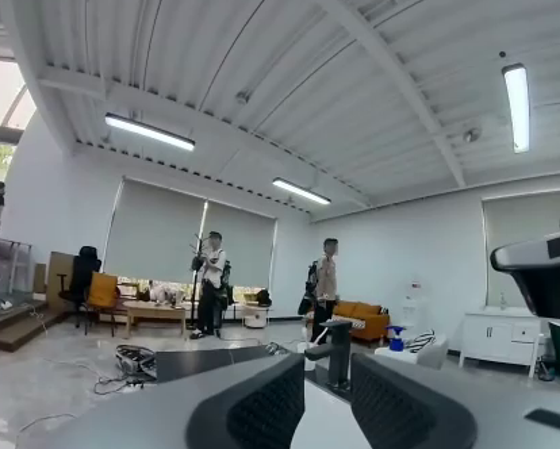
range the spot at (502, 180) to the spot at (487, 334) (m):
2.31
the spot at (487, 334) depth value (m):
1.43
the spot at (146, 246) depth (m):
3.71
